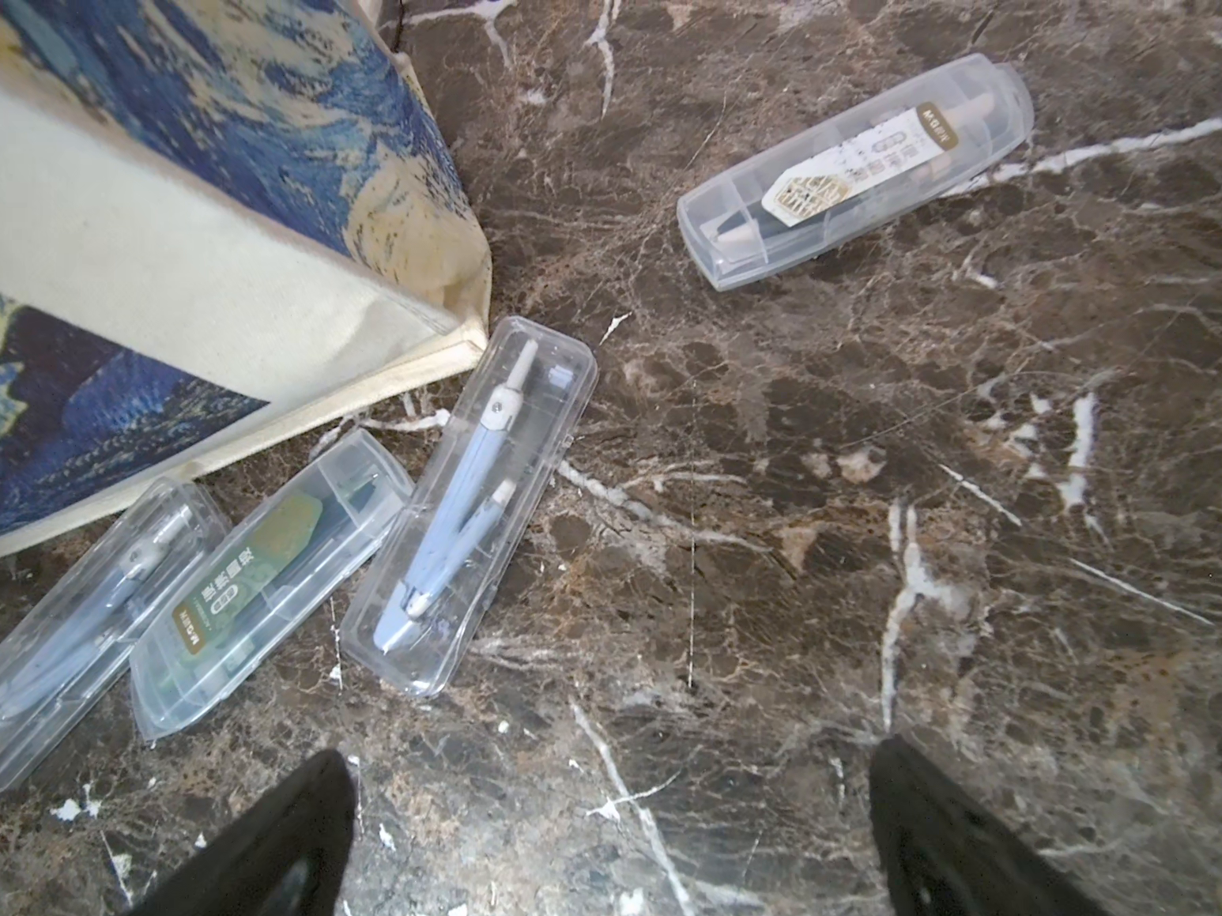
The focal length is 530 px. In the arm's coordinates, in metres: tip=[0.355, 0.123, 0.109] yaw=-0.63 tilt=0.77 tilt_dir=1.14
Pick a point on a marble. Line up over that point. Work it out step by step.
Marble: pixel (955, 491)
Spot straight below the gripper: (662, 708)
Gap right in the image ≈ 0.105 m
Gap up in the image ≈ 0.069 m
Image right, in the arm's axes = (cos(yaw), sin(yaw)) = (cos(-0.63), sin(-0.63)) = (0.808, -0.589)
Image up, in the arm's axes = (-sin(yaw), cos(yaw)) = (0.589, 0.808)
Move = gap right × image right + gap up × image up = 0.105 × (0.808, -0.589) + 0.069 × (0.589, 0.808) = (0.125, -0.006) m
New position = tip + move = (0.355, 0.123) + (0.125, -0.006) = (0.480, 0.117) m
Length of the move = √(0.125² + (-0.006)²) = 0.125 m
Lined up to begin with (within 0.02 m)? 0.125 ≥ 0.02, so no
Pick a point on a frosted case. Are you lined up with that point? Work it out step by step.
Frosted case: pixel (33, 689)
Spot straight below the gripper: (662, 708)
Gap right in the image ≈ -0.262 m
Gap up in the image ≈ 0.000 m
Image right, in the arm's axes = (cos(yaw), sin(yaw)) = (cos(-0.63), sin(-0.63)) = (0.808, -0.589)
Image up, in the arm's axes = (-sin(yaw), cos(yaw)) = (0.589, 0.808)
Move = gap right × image right + gap up × image up = -0.262 × (0.808, -0.589) + 0.000 × (0.589, 0.808) = (-0.212, 0.154) m
New position = tip + move = (0.355, 0.123) + (-0.212, 0.154) = (0.143, 0.277) m
Length of the move = √((-0.212)² + 0.154²) = 0.262 m
Lined up (within 0.02 m)? 0.262 ≥ 0.02, so no
